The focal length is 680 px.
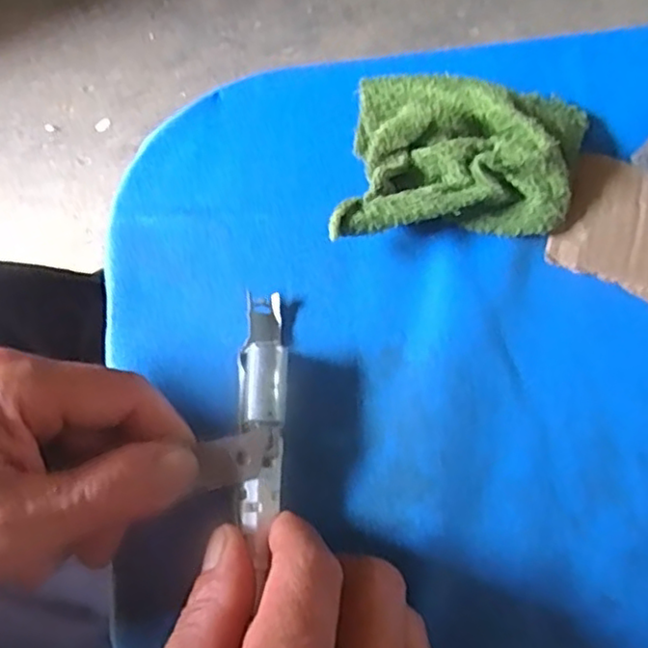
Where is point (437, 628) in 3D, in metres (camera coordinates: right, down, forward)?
(0.041, 0.109, 0.242)

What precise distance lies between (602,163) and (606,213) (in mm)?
28

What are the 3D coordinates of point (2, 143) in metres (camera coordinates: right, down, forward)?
(-0.553, -0.311, 1.161)

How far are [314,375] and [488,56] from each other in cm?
20.7

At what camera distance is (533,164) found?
0.305m

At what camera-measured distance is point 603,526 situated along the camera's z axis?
0.854 ft

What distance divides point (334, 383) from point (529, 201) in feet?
0.406

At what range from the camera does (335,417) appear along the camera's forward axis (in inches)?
11.00

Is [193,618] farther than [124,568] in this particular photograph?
No

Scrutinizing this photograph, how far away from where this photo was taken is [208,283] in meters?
0.308

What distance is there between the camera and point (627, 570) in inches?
10.00

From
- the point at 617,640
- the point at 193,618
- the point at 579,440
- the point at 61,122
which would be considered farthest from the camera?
the point at 61,122

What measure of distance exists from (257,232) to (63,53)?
44.67 inches

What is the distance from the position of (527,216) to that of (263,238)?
0.123 m

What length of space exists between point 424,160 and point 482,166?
0.087ft

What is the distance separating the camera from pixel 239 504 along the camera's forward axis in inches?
9.81

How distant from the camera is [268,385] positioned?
0.878 feet

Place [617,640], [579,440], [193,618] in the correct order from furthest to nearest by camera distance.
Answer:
[579,440] > [617,640] > [193,618]

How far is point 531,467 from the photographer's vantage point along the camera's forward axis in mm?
270

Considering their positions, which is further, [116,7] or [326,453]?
[116,7]

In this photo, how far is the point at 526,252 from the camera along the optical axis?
1.018 ft

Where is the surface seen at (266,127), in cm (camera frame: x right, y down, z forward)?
(-3.0, -10.1, 34.8)

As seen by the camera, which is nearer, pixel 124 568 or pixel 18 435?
pixel 18 435
